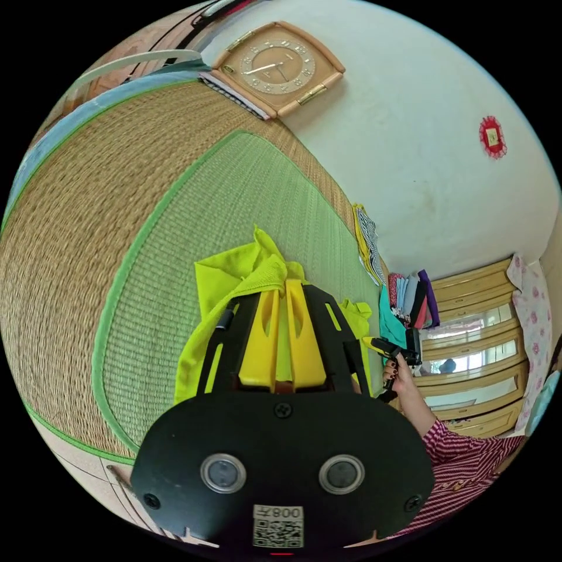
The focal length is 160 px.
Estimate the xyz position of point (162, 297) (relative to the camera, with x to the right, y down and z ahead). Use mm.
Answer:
(-158, 14, 181)

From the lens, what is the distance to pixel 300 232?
0.447m

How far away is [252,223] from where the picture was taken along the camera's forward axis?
327 mm

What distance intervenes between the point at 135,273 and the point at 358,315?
0.635m

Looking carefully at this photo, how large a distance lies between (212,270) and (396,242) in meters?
1.499

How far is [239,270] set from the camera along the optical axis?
263mm

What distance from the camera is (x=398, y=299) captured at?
127.1 centimetres

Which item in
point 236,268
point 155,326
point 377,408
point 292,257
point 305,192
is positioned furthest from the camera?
point 305,192

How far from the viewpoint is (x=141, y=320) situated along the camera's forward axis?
15.4 cm

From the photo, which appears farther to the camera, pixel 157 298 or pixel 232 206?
pixel 232 206

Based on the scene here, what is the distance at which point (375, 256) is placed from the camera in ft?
2.859

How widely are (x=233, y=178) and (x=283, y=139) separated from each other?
0.446 meters

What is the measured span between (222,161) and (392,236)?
1352mm

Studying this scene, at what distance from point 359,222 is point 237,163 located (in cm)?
79.5

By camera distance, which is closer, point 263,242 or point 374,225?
point 263,242

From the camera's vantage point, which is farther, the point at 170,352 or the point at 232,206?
the point at 232,206

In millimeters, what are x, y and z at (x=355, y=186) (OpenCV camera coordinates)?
(449, -616, 846)

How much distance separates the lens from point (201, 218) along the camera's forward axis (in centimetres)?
24.5

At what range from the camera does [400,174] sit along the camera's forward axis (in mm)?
678

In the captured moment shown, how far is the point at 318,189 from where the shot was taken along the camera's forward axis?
61.9cm

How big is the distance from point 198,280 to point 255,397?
207 mm

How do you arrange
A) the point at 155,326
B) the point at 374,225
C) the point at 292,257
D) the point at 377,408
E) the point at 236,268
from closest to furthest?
the point at 377,408
the point at 155,326
the point at 236,268
the point at 292,257
the point at 374,225

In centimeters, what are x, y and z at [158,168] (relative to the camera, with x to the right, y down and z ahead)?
(-21.9, -20.8, 19.2)
